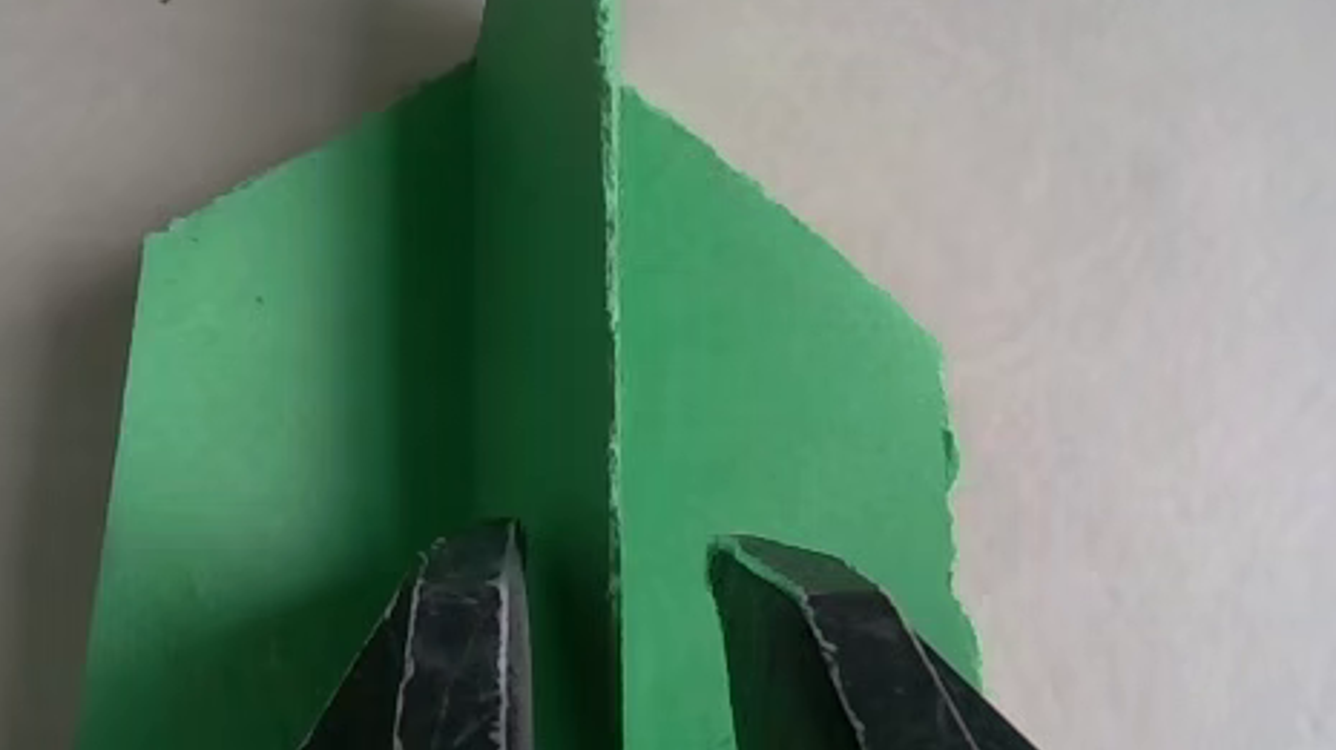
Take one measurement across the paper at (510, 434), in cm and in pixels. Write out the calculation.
True size ≈ 9.5 cm
Edges: (127, 380), (943, 496)
Apparent size = √((943 - 127)² + (496 - 380)²) = 824 px
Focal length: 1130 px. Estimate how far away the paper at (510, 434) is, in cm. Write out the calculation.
Distance from the camera = focal length × true size / apparent size = 1130 × 9.5 / 824 = 13.0 cm
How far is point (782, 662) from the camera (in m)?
0.080
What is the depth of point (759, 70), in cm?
15.5
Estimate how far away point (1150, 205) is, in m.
0.155
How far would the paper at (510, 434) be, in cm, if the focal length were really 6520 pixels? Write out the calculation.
Distance from the camera = focal length × true size / apparent size = 6520 × 9.5 / 824 = 75.2 cm
